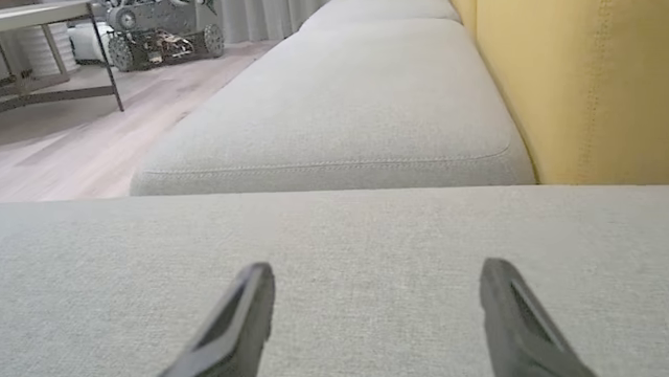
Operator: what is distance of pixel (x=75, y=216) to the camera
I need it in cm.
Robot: about 50.8 cm
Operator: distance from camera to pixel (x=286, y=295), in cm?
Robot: about 32.6 cm
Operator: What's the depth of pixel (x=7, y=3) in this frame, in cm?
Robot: about 286.8 cm
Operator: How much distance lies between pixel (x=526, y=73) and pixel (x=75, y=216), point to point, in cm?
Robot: about 62.0 cm
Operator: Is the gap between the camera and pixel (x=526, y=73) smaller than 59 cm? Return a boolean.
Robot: false
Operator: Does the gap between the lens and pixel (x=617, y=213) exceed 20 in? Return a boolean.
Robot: false
